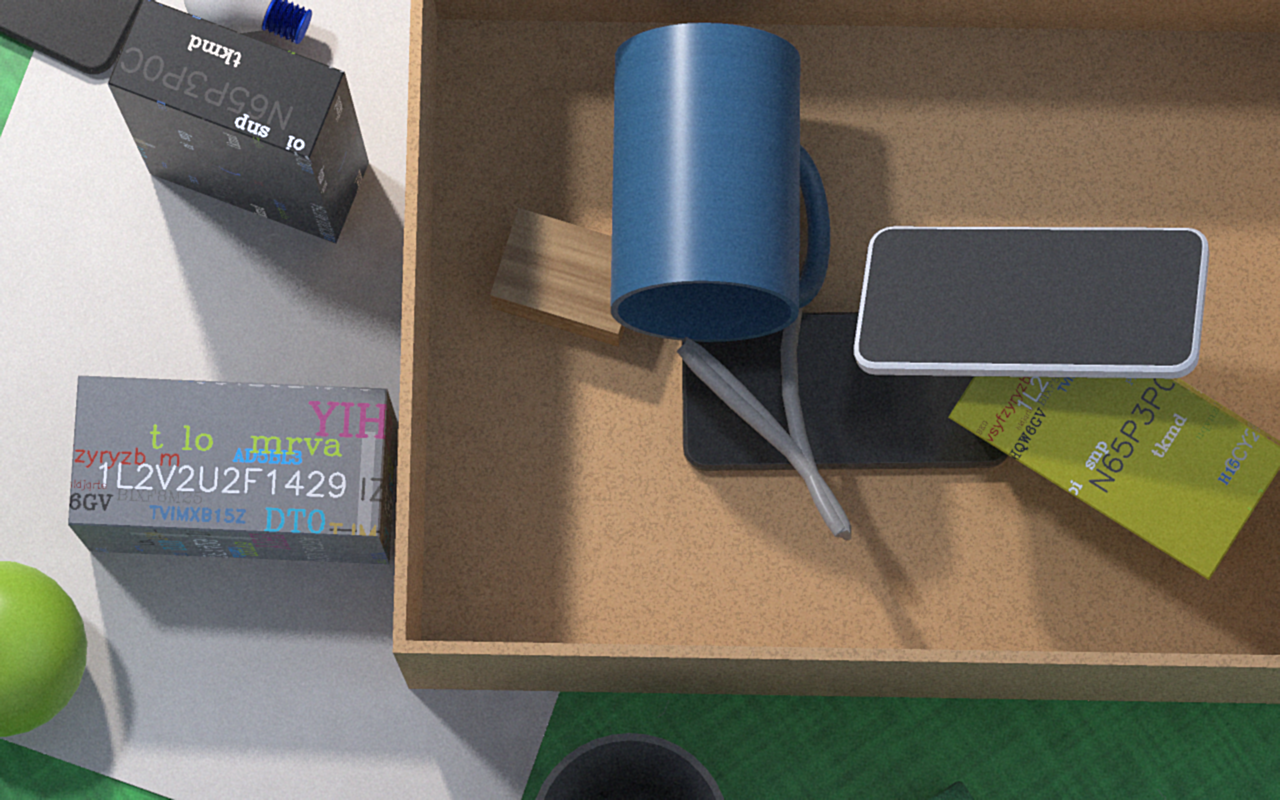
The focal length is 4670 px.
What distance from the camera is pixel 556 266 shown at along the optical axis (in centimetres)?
200.0

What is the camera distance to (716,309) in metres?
1.993

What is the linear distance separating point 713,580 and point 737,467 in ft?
0.163

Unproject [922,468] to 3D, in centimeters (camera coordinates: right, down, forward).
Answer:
(12.2, 2.9, 201.1)

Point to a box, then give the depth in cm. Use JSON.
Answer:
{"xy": [240, 119], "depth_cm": 188.2}

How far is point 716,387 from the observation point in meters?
1.971

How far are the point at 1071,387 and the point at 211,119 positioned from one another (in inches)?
14.54

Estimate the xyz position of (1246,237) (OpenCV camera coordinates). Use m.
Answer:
(0.263, -0.071, 2.031)

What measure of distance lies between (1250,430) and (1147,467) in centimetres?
4.5

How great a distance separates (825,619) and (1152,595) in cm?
14.0

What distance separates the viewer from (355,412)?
194.5cm

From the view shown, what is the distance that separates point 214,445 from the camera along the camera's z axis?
1943 mm

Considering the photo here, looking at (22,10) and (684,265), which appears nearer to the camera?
(684,265)

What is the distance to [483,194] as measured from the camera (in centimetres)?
203.6

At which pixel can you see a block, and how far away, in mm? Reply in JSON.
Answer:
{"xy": [557, 277], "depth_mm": 1999}

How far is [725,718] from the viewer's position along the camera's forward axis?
1999 mm

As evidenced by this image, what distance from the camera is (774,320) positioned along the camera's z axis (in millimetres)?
1976
